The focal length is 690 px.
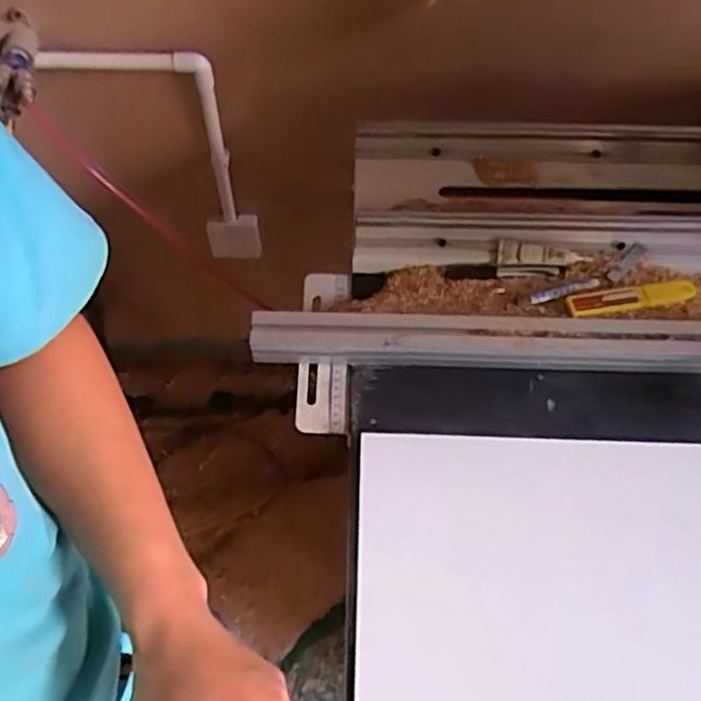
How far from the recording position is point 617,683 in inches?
24.01

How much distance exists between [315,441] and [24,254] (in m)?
1.16

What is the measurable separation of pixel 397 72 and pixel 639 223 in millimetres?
402

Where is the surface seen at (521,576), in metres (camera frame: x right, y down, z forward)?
(0.161, 0.211, 0.649)

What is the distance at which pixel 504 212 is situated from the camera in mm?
810

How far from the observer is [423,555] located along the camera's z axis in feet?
2.15

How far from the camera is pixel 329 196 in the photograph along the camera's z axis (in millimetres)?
1137

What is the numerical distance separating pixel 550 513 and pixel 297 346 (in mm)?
300

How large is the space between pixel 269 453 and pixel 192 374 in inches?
11.14

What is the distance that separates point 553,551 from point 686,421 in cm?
19.7

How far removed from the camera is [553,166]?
85.2cm

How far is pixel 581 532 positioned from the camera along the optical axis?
65.5cm

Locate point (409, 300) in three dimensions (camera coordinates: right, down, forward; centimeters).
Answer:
(6.5, -5.6, 76.5)

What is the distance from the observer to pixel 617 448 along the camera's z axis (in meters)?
0.68

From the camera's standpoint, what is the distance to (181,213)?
1.16 metres

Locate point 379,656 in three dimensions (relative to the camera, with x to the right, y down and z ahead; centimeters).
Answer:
(2.5, 26.9, 60.6)

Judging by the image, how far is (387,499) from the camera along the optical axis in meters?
0.66
